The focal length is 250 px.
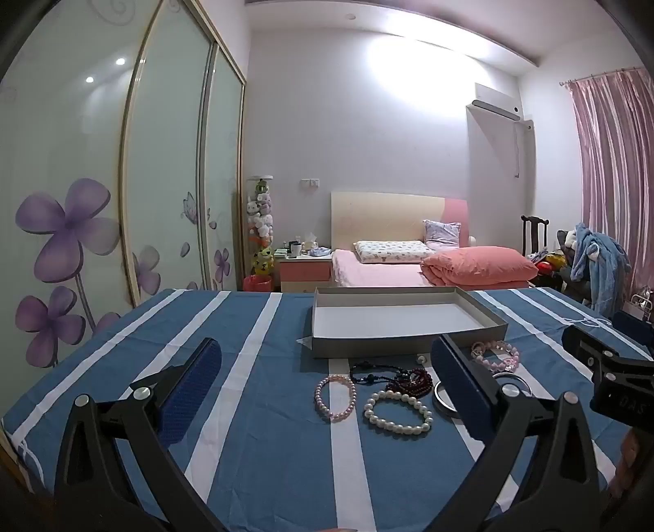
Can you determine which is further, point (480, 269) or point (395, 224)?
point (395, 224)

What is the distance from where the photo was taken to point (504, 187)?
7.796ft

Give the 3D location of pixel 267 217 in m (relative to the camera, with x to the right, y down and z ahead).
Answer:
(-0.521, -0.433, 2.182)

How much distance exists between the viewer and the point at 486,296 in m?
0.54

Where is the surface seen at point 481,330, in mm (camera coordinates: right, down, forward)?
(240, 99, 327)

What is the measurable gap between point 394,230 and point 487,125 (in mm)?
1845

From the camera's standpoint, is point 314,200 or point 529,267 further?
point 314,200

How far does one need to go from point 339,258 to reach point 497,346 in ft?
6.05

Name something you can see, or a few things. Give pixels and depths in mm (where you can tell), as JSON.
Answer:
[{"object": "pink pearl bracelet", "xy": [334, 397]}, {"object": "chunky pink bead bracelet", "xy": [495, 355]}, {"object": "tray", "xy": [409, 344], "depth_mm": 330}, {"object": "striped cloth", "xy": [254, 450], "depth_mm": 178}, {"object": "white pearl bracelet", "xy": [399, 412]}]

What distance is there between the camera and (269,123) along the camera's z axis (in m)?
2.15

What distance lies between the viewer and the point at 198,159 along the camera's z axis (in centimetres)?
138.2

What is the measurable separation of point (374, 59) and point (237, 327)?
2893 mm

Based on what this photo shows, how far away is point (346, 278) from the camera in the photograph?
1.67 meters

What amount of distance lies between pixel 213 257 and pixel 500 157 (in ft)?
10.54

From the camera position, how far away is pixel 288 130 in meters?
2.18

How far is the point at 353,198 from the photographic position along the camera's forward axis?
231.2 centimetres

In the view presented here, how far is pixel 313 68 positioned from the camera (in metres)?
2.02

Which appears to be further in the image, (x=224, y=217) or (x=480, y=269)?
(x=224, y=217)
